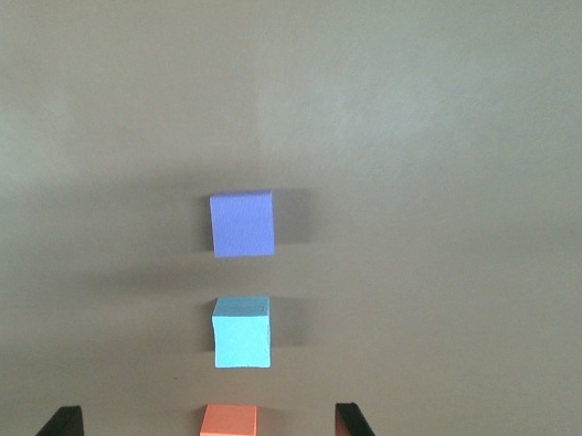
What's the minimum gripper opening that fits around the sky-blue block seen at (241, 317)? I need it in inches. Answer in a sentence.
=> The sky-blue block seen at (241, 317) has a width of 2.2 in.
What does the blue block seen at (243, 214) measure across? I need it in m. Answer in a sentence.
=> Side to side, the width of the blue block seen at (243, 214) is about 0.059 m.
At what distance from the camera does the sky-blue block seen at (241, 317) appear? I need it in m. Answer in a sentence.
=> The camera is separated from the sky-blue block seen at (241, 317) by 0.439 m.
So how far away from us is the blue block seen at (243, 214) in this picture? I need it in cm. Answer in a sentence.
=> From where the picture was taken, the blue block seen at (243, 214) is about 41.0 cm away.
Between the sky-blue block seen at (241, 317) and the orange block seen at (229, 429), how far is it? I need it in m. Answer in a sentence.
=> The orange block seen at (229, 429) and the sky-blue block seen at (241, 317) sit about 0.146 m from each other.
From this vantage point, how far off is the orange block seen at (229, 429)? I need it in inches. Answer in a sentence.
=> Along the camera's viewing axis, the orange block seen at (229, 429) is 19.3 in out.
